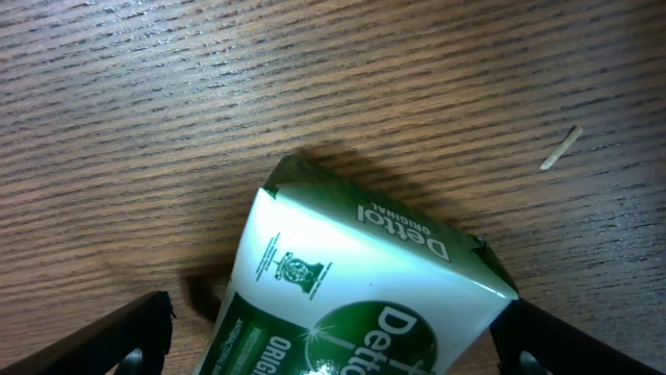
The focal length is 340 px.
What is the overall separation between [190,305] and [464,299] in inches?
3.44

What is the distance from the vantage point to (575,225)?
0.088m

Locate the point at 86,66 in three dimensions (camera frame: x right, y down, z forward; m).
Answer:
(-0.061, -0.030, 0.082)

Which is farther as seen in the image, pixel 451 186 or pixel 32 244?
pixel 32 244

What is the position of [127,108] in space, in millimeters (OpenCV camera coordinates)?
(-53, -20, 86)

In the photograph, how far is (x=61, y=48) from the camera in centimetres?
8.1

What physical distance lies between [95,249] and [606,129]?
0.145 meters

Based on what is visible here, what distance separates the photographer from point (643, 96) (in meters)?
0.074

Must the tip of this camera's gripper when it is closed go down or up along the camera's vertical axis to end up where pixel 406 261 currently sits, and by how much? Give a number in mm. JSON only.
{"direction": "up", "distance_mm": 20}

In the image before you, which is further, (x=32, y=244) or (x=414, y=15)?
(x=32, y=244)

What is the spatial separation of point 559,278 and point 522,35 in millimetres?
67

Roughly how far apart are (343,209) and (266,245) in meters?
0.017

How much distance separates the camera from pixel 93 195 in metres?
0.097

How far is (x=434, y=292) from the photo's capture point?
0.067m

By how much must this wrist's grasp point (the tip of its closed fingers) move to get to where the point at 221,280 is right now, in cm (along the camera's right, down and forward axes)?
(-3.4, -0.5, 1.1)

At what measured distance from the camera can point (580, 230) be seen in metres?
0.088

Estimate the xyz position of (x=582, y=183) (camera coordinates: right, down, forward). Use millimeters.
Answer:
(62, -1, 83)

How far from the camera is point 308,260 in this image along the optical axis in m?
0.066

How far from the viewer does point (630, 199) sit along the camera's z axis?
8.4 centimetres

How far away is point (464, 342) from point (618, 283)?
57mm

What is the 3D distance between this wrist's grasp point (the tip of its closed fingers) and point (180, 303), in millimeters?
52

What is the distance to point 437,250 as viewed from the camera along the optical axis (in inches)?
2.77

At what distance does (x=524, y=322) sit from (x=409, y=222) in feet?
0.119

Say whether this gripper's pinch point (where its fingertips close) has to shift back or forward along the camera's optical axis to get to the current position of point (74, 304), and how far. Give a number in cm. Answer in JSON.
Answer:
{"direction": "forward", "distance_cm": 2.1}

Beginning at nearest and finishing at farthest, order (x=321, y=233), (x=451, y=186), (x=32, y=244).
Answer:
(x=321, y=233)
(x=451, y=186)
(x=32, y=244)

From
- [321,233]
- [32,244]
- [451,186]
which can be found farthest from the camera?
[32,244]
